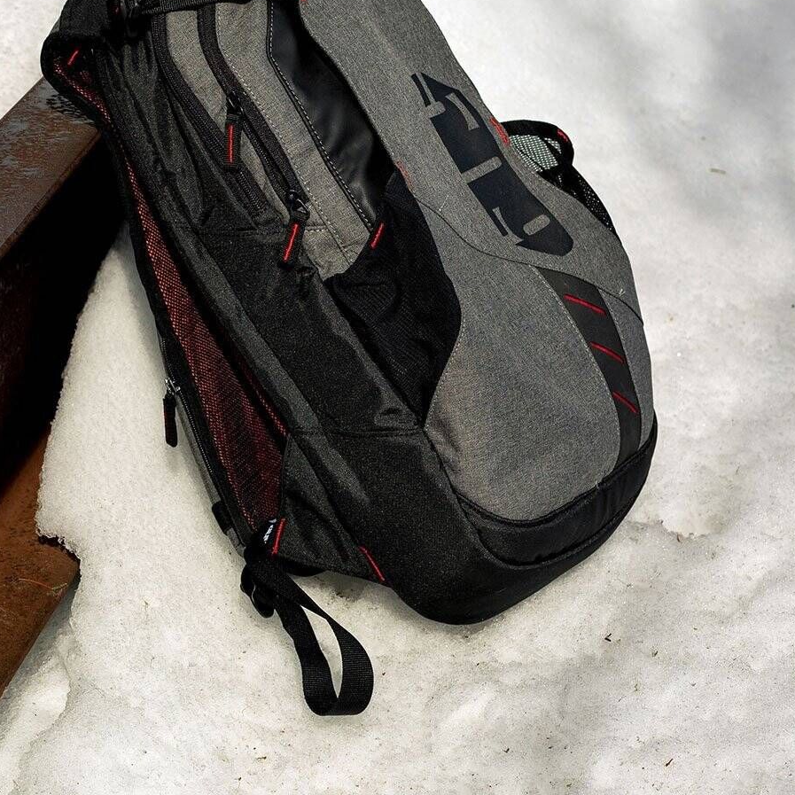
Q: How far away from the viewer does the backpack at (x=354, y=275) sit in centimetres?
A: 98.2 centimeters
Q: What is the distance between the camera and the side pocket at (x=401, y=300) in centimetres?
A: 97.7 centimeters
Q: What's the z-distance of point (x=1, y=228) from the camera in centimetres?
A: 95.8 centimeters
